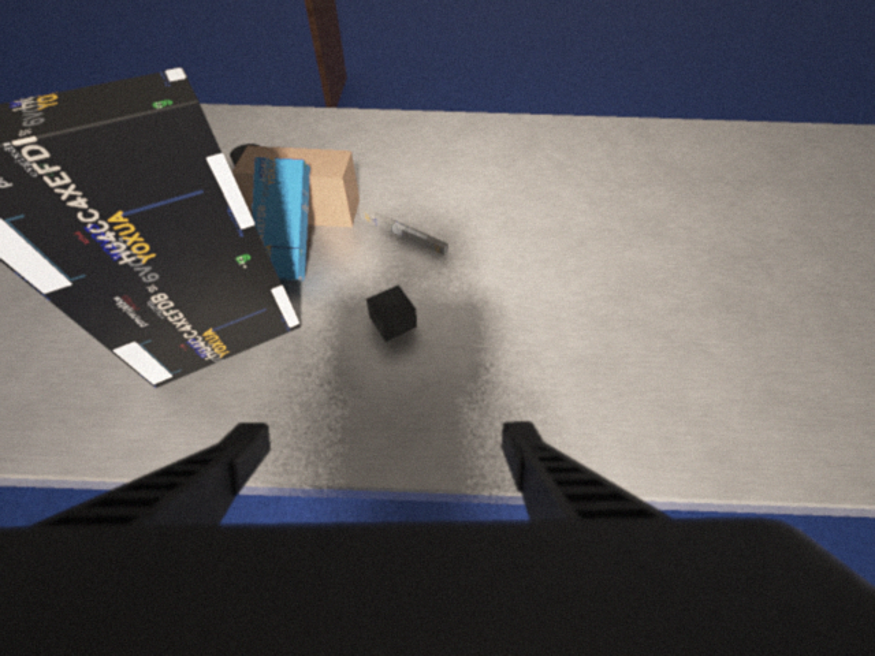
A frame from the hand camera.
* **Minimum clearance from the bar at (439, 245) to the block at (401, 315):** 80 mm
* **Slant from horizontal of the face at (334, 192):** 90°
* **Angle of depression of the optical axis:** 55°
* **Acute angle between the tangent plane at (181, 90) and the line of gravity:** 90°
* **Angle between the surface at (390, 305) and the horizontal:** 0°
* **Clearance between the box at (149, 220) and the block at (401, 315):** 64 mm
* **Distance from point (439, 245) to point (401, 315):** 113 mm
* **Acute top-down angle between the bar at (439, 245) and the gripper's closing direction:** 33°
